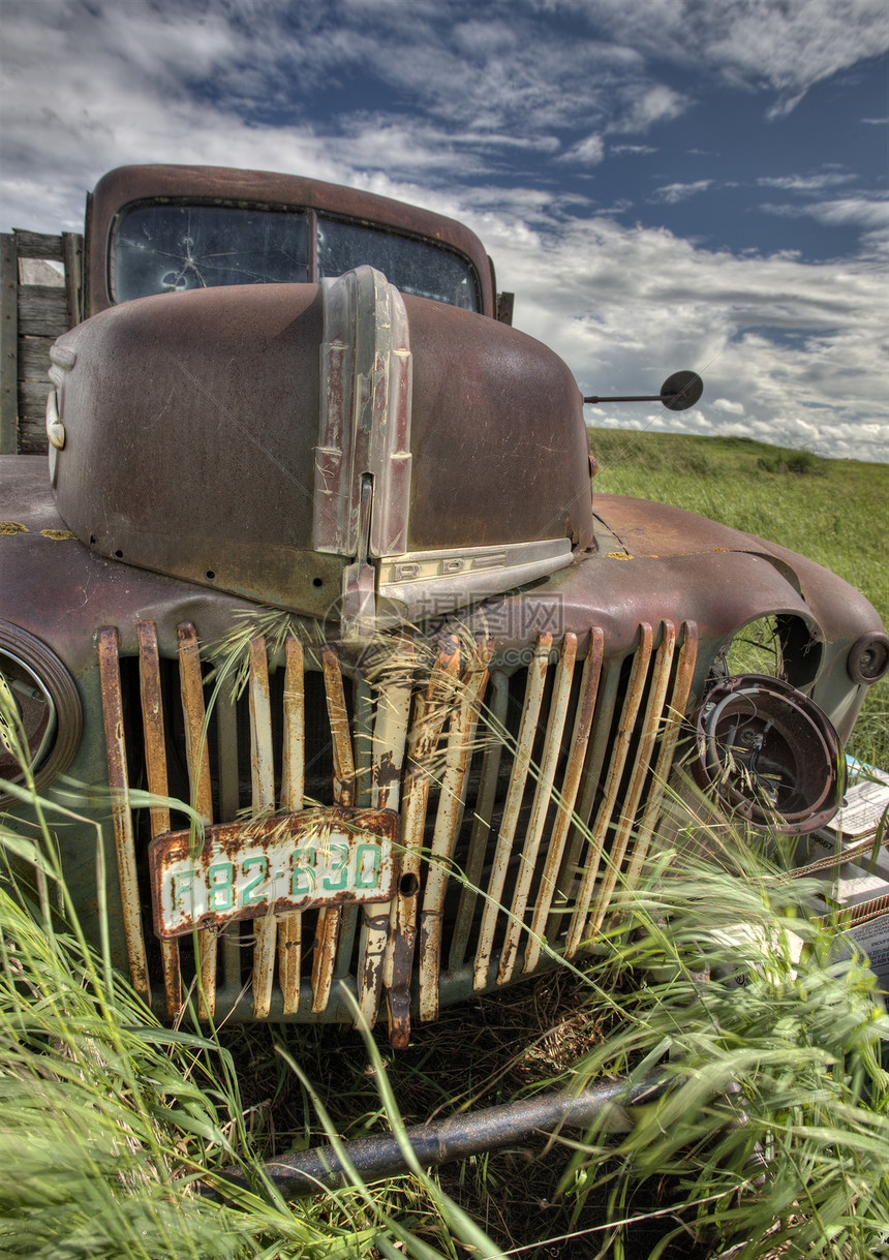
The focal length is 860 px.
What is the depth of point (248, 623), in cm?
104.9
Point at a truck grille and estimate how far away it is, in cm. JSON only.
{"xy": [422, 753], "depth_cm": 107.7}
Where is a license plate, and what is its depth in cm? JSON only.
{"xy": [270, 868], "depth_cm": 103.4}
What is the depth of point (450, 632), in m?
1.091
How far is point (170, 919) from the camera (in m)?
1.010
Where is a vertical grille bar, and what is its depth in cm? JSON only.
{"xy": [414, 835], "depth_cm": 110.3}
